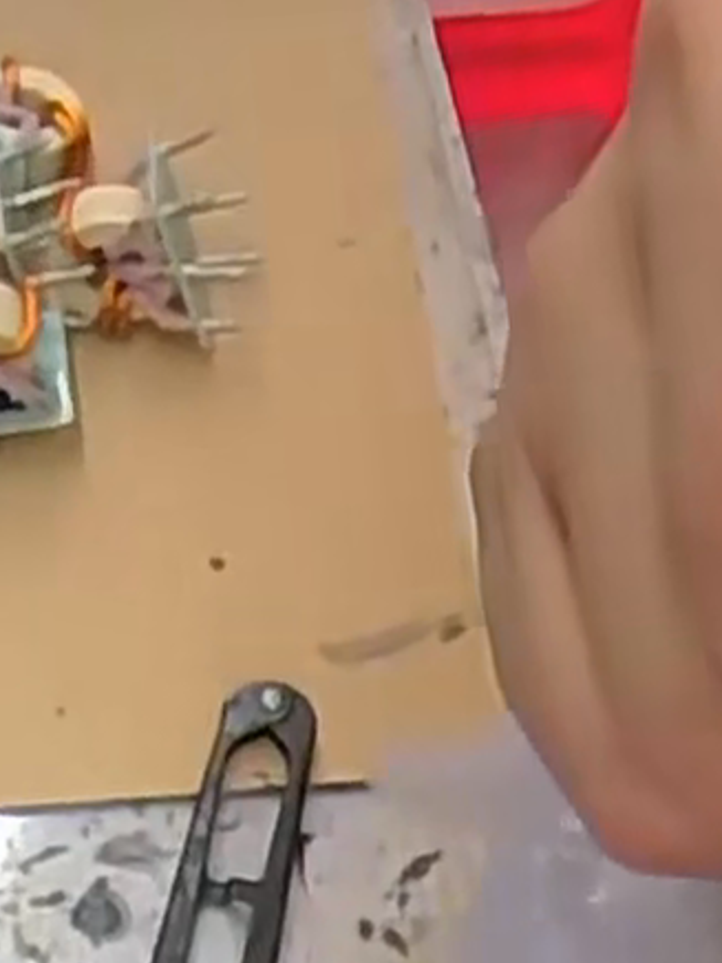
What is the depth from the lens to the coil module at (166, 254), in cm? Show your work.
Edge pixels: (201, 131), (201, 348)
Physical span across the line of sight: about 4.6 cm
Apparent span = 348 - 131 = 217 px
Focal length: about 1630 px
Depth = focal length * physical span / apparent span = 1630 * 4.6 / 217 = 34.6 cm
